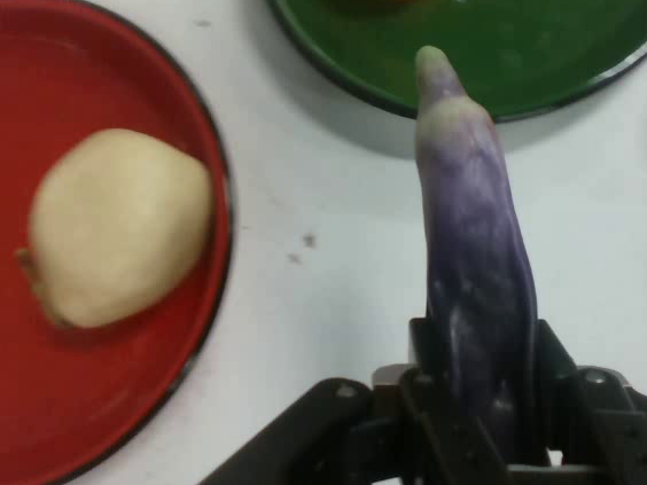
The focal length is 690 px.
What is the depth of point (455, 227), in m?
0.16
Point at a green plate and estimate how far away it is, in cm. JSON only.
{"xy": [540, 49], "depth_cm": 34.5}
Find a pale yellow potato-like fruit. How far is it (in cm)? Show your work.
Location: (116, 227)
Edge pixels: (67, 325), (160, 140)
Apparent size = √((160 − 67)² + (325 − 140)²) = 207 px
Actual size ≈ 8.9 cm
Distance from the camera = focal length × actual size / apparent size = 690 × 8.9 / 207 = 29.7 cm
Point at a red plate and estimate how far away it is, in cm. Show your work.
Location: (80, 417)
Edge pixels: (117, 17), (117, 448)
Apparent size = 448 − 17 = 431 px
Actual size ≈ 20.2 cm
Distance from the camera = focal length × actual size / apparent size = 690 × 20.2 / 431 = 32.3 cm
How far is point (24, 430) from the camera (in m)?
0.33
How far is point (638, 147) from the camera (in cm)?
33.8
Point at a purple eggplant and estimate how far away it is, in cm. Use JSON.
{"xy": [475, 240], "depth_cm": 16.0}
